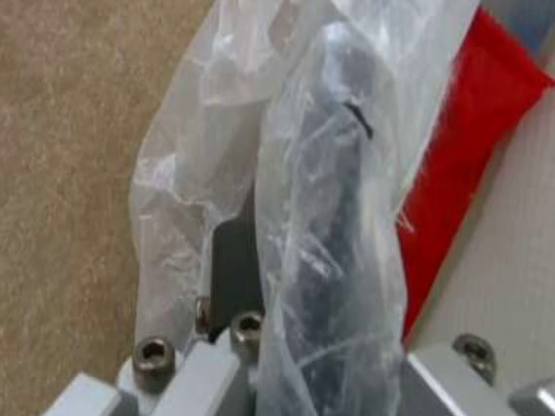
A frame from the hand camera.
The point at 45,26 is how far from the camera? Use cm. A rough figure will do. ~36 centimeters
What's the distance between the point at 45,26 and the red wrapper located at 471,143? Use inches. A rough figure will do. ~13 inches
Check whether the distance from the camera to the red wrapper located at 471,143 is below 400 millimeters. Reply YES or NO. YES
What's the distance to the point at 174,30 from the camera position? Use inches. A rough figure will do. ~16 inches
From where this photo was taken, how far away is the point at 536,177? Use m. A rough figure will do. ~0.18 meters
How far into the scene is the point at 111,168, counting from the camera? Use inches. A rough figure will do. ~14 inches
